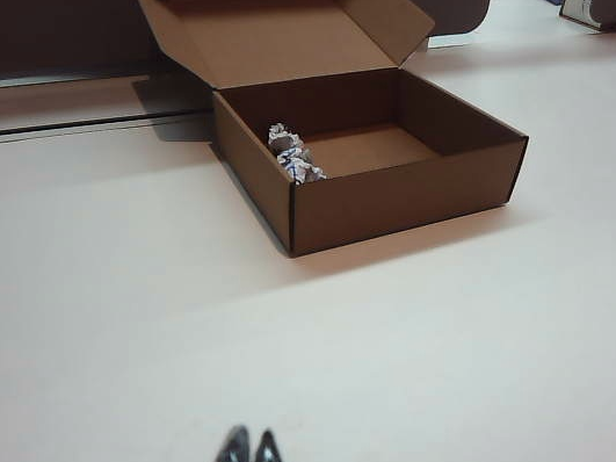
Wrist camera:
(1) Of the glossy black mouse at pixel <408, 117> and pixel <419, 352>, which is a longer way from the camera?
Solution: Not visible
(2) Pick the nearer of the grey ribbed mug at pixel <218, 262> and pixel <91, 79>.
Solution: Grey ribbed mug not visible
